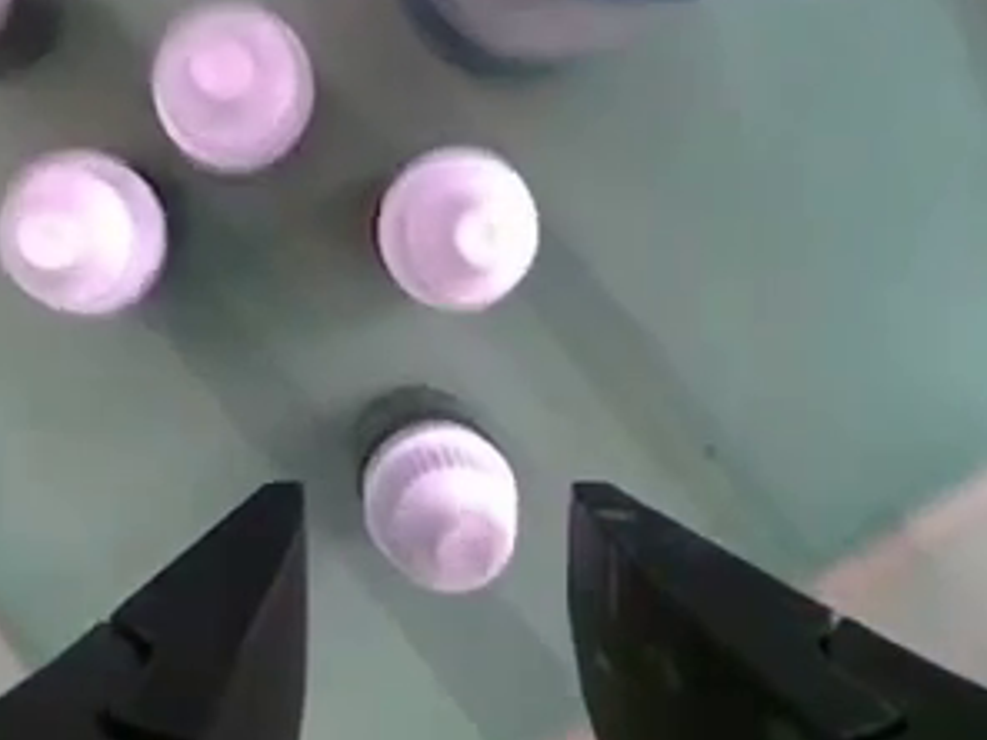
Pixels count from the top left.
Not the length, the width: how wide is the white cap at (235,88)? Answer in cm. Just the number.

1.7

